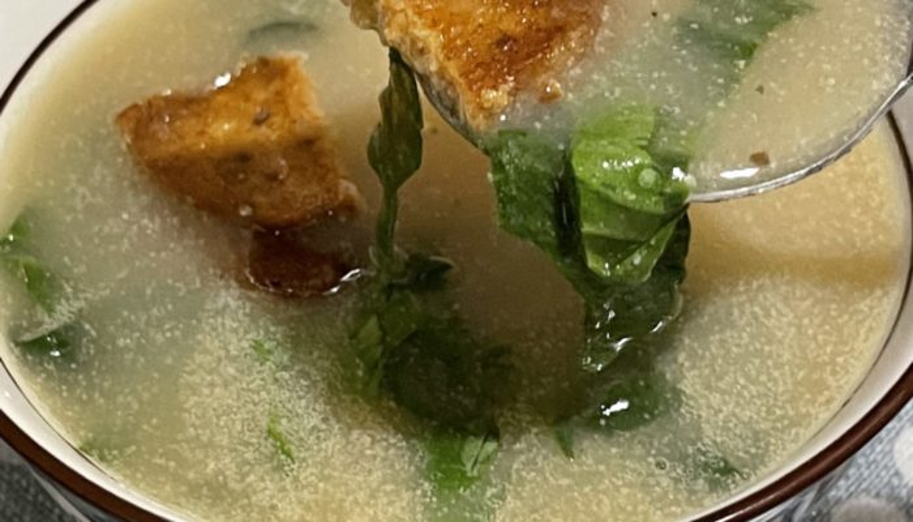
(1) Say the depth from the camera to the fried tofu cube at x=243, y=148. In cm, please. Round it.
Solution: 26 cm
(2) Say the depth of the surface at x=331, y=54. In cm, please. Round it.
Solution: 28 cm
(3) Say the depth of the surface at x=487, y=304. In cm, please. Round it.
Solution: 25 cm
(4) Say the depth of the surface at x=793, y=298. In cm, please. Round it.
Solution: 25 cm
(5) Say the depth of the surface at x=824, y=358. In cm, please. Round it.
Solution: 24 cm
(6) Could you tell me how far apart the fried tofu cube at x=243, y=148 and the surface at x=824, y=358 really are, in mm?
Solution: 78 mm
